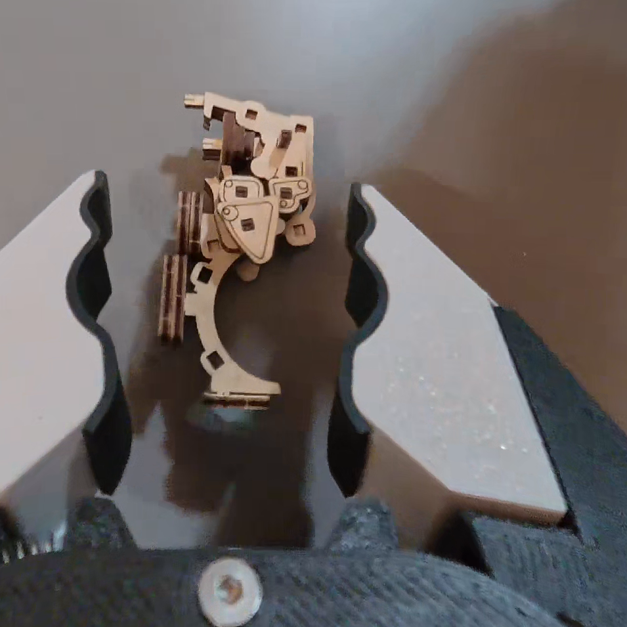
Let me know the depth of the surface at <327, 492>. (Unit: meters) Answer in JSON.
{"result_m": 0.161}
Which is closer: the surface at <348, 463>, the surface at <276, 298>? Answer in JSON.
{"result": "surface at <348, 463>"}
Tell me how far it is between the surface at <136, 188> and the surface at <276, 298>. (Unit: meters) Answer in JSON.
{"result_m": 0.055}
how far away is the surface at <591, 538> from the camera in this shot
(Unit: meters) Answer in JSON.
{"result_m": 0.068}
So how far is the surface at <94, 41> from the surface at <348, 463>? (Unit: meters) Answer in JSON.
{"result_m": 0.153}
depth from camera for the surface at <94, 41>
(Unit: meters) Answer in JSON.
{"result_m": 0.155}
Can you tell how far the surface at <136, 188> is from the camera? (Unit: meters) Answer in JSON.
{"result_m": 0.154}
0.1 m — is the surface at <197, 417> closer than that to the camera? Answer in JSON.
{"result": false}
